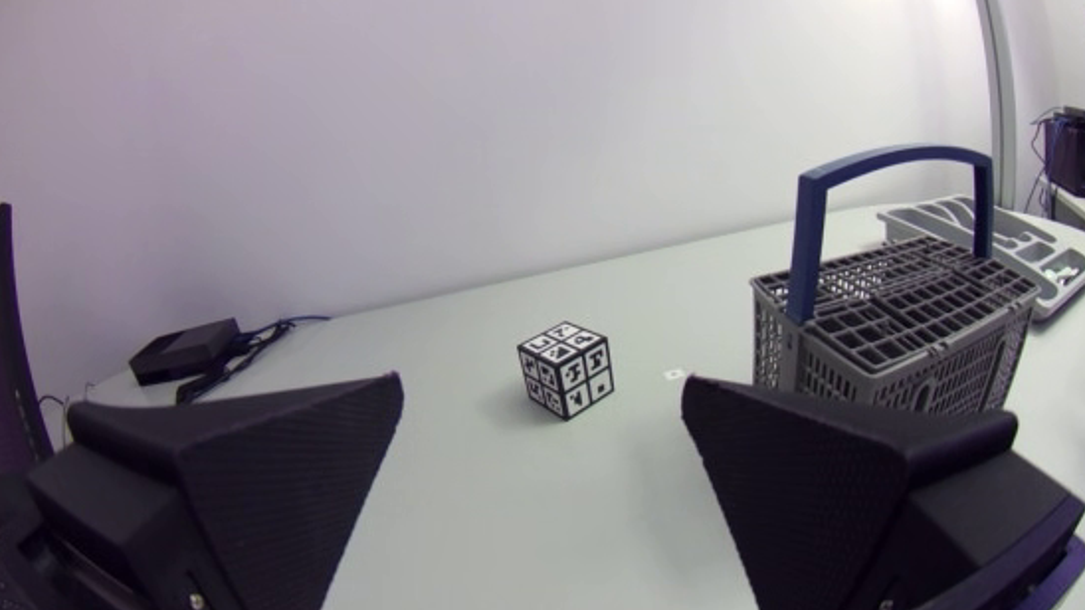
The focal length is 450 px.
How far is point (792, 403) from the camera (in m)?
0.068
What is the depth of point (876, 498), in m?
0.041
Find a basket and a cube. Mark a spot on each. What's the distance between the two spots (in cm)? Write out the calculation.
Basket: pixel (899, 337), depth ~ 19.1 cm
Cube: pixel (569, 371), depth ~ 37.9 cm
Difference across the image ~ 18.3 cm
Depth difference = 37.9 - 19.1 = 18.8 cm
Total distance = sqrt(difference across the image**2 + depth difference**2) = sqrt(18.3**2 + 18.8**2) = 26.2 cm
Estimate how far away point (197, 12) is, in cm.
54.8
